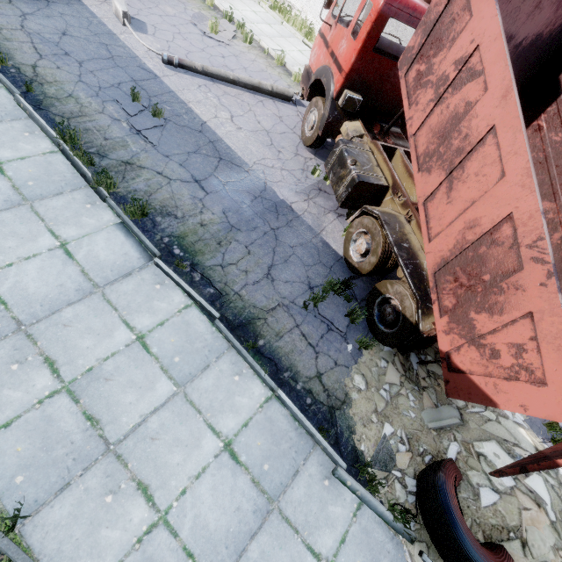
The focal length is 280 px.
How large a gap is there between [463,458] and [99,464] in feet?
17.3

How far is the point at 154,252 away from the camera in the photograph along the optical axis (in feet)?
15.9

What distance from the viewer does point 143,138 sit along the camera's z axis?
6320 mm

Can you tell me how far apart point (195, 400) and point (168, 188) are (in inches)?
166

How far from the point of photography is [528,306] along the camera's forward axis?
123 inches

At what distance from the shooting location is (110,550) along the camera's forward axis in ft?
10.0

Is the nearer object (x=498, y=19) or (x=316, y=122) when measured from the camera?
(x=498, y=19)

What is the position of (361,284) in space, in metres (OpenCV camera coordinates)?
(1.81, 0.07, 6.32)

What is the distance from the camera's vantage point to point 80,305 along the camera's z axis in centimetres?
416

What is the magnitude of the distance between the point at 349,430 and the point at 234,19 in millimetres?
14871

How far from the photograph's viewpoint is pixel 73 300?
4152 millimetres

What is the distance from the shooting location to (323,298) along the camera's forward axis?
18.3 feet

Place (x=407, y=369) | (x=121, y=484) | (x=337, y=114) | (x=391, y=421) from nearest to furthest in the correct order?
(x=121, y=484) < (x=391, y=421) < (x=407, y=369) < (x=337, y=114)

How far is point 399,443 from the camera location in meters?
4.71

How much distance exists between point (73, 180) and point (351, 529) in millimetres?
7279

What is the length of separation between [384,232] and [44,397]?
5747 millimetres

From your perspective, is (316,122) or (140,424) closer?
(140,424)

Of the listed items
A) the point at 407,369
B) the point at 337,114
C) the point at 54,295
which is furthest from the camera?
the point at 337,114

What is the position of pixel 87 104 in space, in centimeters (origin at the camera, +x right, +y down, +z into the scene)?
(-429, -390, 623)

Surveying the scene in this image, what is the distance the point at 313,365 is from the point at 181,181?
15.4 ft

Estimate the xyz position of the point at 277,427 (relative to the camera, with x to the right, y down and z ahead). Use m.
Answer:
(-0.05, 2.22, 4.27)

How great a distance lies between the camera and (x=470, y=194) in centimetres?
374

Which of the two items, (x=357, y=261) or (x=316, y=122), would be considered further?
(x=316, y=122)
